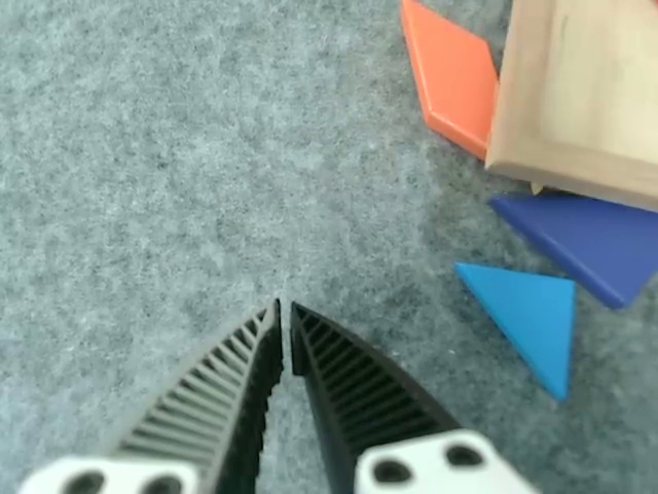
- Say which is more distant from the camera: the spot at (x=50, y=273) or the spot at (x=520, y=378).
a. the spot at (x=50, y=273)
b. the spot at (x=520, y=378)
- a.
- Tell me: the spot at (x=482, y=383) or the spot at (x=49, y=330), which is nearer the camera?
a. the spot at (x=482, y=383)
b. the spot at (x=49, y=330)
- a.
- Which is at a greater distance from the camera, the spot at (x=57, y=221) or the spot at (x=582, y=334)?
a. the spot at (x=582, y=334)
b. the spot at (x=57, y=221)
- b.
- please estimate depth for the spot at (x=443, y=200)
a. 14.9 cm
b. 8.1 cm
- a.
